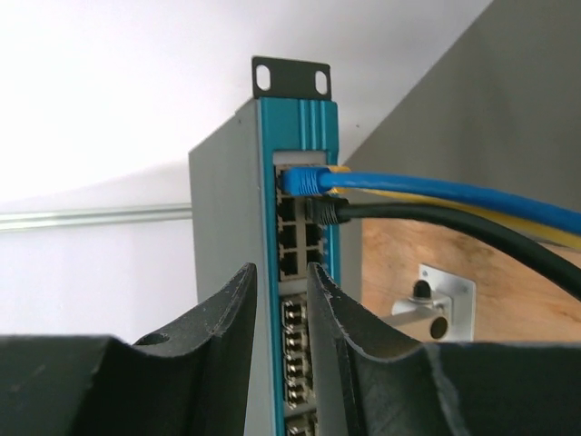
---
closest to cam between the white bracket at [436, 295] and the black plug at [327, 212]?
The black plug
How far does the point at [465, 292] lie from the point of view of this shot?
0.432 m
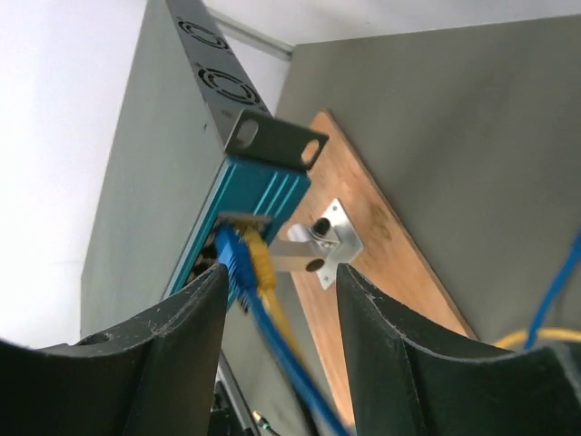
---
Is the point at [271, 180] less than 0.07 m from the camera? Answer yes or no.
No
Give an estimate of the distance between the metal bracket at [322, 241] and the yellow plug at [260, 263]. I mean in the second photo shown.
0.342 m
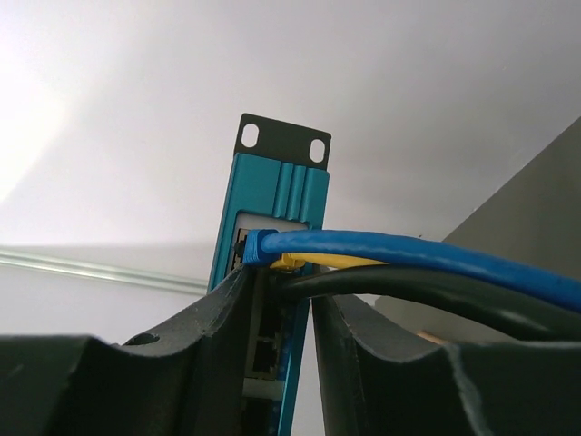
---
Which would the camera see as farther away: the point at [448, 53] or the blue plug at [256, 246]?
The point at [448, 53]
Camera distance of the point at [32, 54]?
0.335 m
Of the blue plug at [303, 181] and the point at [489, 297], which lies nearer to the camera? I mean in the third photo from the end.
The blue plug at [303, 181]
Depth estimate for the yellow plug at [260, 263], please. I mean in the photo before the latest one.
0.159 m
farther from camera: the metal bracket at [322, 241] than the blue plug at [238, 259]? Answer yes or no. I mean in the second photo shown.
Yes
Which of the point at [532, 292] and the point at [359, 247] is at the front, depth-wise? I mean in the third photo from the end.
The point at [532, 292]
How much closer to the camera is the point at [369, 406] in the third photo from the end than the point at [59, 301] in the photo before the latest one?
0.771 m
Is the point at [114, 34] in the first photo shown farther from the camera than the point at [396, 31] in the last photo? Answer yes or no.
Yes
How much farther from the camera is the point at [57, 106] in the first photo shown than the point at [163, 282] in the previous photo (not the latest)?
0.236 m
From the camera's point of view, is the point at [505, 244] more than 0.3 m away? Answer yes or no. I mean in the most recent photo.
Yes
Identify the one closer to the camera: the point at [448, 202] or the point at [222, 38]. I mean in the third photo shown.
The point at [222, 38]
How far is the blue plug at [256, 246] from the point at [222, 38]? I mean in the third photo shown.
0.260 m
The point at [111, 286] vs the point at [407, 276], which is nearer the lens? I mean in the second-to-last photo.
The point at [111, 286]
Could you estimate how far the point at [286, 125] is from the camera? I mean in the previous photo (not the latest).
0.144 m
